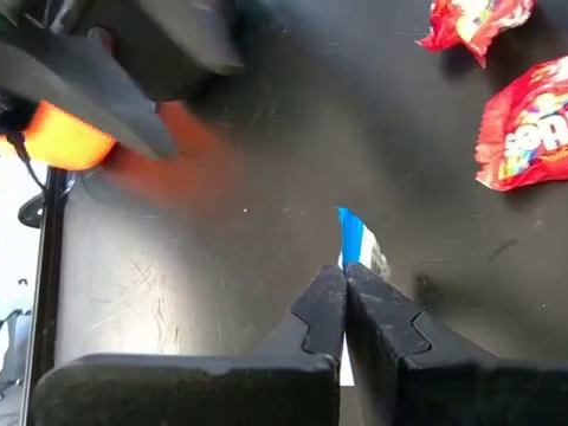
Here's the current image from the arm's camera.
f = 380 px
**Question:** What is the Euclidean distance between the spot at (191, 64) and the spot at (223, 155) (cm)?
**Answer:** 8.4 cm

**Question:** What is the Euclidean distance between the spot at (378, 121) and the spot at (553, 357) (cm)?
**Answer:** 15.4 cm

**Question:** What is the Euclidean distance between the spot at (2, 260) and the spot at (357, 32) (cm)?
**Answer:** 448.0 cm

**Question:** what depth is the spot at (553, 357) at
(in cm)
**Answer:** 15.2 cm

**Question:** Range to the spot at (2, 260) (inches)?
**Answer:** 147.2 in

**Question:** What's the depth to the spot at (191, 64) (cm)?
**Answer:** 33.6 cm

